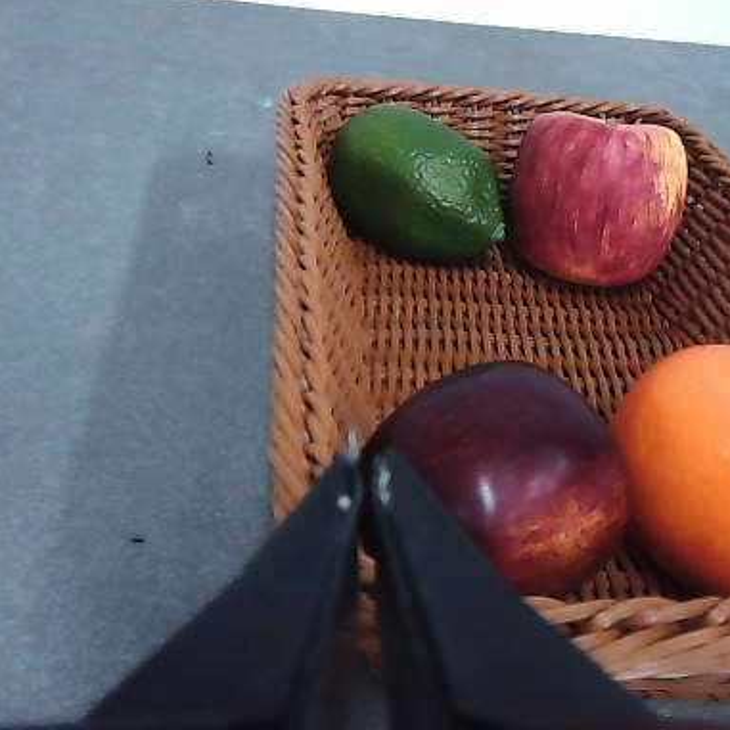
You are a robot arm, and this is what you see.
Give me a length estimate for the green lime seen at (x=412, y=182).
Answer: About 8.0 centimetres.
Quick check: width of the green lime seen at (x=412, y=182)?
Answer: About 5.6 centimetres.
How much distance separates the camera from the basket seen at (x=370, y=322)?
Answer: About 33.6 centimetres.
